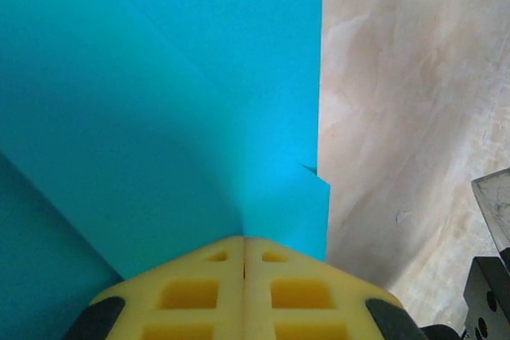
The horizontal offset in the image from the tool tip to the teal paper at [129, 93] is 18 millimeters to the left.
The teal paper at [129, 93] sits 62 millimeters from the camera.
